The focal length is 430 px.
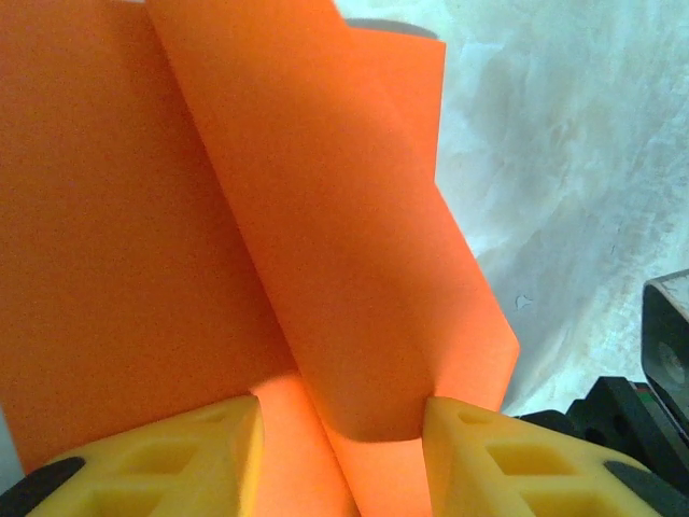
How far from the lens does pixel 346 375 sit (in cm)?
8.5

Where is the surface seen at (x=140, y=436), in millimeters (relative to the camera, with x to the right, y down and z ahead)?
(-34, 30, 72)

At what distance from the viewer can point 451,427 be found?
0.076 metres

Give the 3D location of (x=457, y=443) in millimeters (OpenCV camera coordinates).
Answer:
(20, 31, 71)

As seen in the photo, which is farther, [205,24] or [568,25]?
[568,25]

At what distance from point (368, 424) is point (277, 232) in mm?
45

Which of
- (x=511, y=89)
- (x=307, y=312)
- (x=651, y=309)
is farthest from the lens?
(x=511, y=89)

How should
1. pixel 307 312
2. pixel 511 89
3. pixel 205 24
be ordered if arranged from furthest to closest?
pixel 511 89
pixel 307 312
pixel 205 24

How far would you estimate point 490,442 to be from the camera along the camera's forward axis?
71 mm

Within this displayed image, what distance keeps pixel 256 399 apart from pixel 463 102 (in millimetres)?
93

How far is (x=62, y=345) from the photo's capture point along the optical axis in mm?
63

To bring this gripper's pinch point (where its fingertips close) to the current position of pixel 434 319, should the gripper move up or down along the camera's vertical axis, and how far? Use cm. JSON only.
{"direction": "up", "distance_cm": 2.2}

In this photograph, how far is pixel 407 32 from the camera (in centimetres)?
9.5

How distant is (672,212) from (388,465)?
36.2 centimetres

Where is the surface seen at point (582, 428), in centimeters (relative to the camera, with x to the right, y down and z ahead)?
(8.6, 5.8, 14.8)

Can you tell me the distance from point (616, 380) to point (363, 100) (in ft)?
0.435

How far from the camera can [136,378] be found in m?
0.071

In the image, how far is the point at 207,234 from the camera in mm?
72

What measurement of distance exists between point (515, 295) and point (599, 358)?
0.578 ft

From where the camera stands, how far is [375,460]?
9.3cm

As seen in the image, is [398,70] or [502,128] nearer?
[398,70]

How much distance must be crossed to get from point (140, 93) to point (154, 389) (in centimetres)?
4.9

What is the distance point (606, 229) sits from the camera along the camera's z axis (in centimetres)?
23.1

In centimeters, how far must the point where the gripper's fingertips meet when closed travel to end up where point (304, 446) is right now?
1.3

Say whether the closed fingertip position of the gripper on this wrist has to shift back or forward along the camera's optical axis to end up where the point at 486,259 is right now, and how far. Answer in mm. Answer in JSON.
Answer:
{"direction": "forward", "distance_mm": 53}

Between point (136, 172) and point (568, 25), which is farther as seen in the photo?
point (568, 25)

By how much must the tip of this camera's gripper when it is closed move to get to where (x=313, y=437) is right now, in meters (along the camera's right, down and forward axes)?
(-0.006, 0.007, 0.006)
